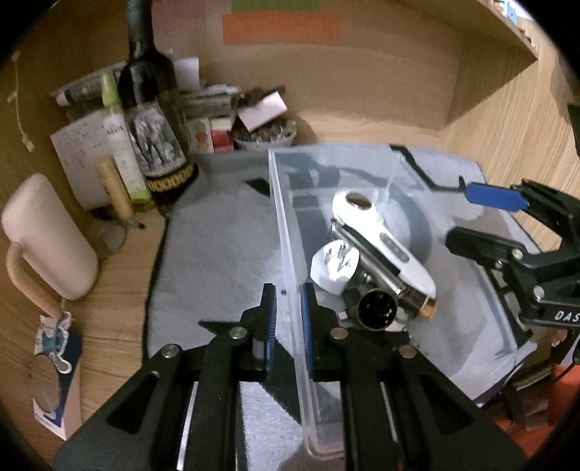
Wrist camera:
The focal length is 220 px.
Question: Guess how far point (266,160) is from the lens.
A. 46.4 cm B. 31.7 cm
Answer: B. 31.7 cm

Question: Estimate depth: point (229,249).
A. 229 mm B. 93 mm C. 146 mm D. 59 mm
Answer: A. 229 mm

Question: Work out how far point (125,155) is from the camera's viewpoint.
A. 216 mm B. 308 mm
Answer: A. 216 mm

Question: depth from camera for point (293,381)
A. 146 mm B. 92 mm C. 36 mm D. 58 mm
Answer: A. 146 mm

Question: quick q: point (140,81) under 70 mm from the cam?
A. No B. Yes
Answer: A. No

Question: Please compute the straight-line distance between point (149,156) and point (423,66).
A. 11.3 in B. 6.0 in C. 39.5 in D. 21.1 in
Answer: D. 21.1 in

